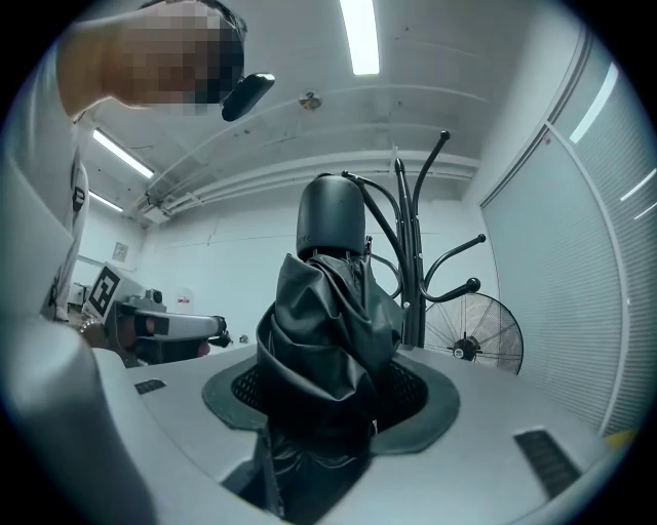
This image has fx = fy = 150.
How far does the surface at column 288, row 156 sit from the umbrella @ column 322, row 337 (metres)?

Looks like 2.607 m.

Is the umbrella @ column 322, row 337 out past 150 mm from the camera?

Nope.

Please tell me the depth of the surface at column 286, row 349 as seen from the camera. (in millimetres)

69 mm from the camera.

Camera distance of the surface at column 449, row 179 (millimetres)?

The surface at column 449, row 179 sits about 1688 mm away.

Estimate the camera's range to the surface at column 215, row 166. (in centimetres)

About 197.3 cm from the camera.

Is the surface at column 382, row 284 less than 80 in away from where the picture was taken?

Yep.

